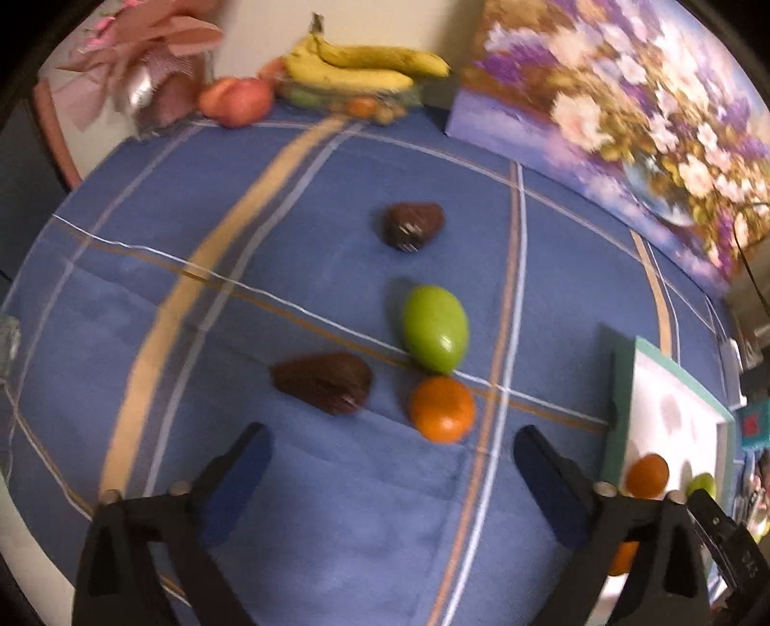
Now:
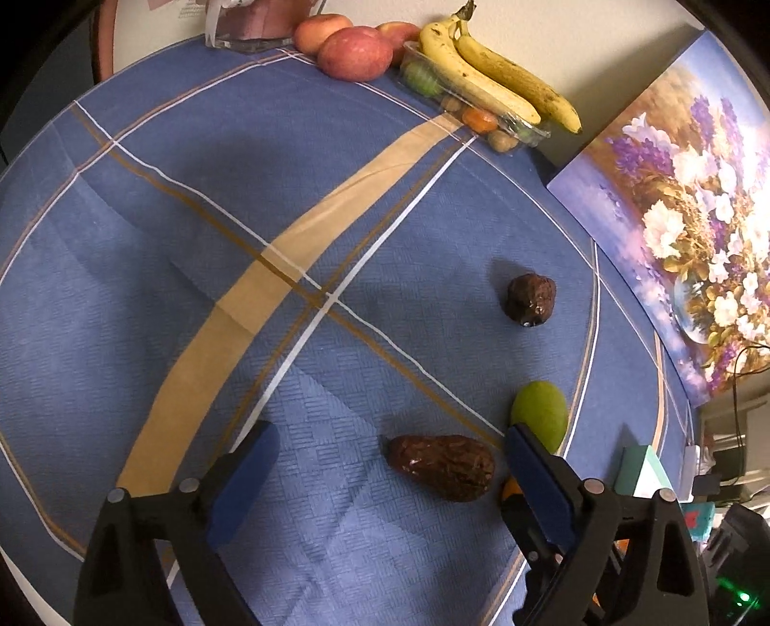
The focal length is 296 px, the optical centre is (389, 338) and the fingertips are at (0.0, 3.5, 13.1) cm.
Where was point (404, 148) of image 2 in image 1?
[285, 158]
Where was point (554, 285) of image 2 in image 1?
[435, 205]
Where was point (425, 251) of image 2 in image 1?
[305, 225]
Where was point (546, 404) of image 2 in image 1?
[429, 308]
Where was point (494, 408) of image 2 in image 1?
[385, 327]
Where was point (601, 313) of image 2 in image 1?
[529, 221]
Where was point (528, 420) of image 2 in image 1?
[411, 328]
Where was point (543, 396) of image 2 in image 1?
[426, 302]
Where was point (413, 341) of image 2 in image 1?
[295, 292]
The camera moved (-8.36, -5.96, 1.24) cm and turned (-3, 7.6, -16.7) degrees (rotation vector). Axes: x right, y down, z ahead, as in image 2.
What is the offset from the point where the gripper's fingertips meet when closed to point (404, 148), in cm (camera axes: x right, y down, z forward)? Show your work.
Same point in image 1: (285, 158)
Lens distortion: too large to triangulate
Estimated depth: about 20.1 cm
Right of the camera: about 1.1 cm
Down from the camera: about -15.2 cm
From the fingertips = (right, down, depth) - fingertips = (1.1, -15.2, 20.1) - (0.0, 3.5, 13.1) = (1.1, -18.7, 7.0) cm
Is that point where the fingertips would close? no
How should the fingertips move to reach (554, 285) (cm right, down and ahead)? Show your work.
Same point in image 1: (435, 205)
Lens distortion: too large to triangulate
Estimated depth: about 19.2 cm
Right of the camera: about 12.2 cm
Down from the camera: about -3.9 cm
From the fingertips = (right, down, depth) - fingertips = (12.2, -3.9, 19.2) - (0.0, 3.5, 13.1) = (12.2, -7.4, 6.1) cm
Is that point where the fingertips would close? no
